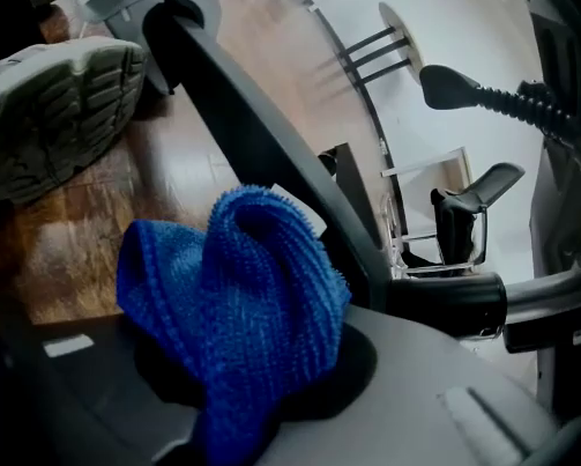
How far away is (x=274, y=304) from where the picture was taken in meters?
0.066

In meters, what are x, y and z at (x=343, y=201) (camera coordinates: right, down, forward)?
(0.037, -0.021, 0.118)

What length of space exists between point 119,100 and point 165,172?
94 mm

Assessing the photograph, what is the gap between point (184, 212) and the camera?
0.170 m

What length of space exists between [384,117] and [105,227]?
269.6 centimetres

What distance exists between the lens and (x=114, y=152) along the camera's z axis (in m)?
0.107

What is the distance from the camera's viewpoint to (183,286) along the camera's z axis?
0.198ft

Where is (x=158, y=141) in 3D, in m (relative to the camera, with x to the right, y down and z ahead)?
(-0.147, -0.100, 0.144)

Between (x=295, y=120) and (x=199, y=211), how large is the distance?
1.145 feet

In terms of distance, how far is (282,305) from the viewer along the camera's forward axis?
67 millimetres

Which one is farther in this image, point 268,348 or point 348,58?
point 348,58

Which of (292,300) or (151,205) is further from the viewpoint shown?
(151,205)

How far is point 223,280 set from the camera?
6.4 cm

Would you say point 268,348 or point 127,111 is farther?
point 127,111

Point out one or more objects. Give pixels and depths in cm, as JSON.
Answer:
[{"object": "blue cloth", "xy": [238, 294], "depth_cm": 6.4}]

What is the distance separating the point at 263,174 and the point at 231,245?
2.27 inches

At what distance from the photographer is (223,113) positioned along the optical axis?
93 millimetres

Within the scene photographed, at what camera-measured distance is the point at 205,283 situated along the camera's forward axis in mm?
63
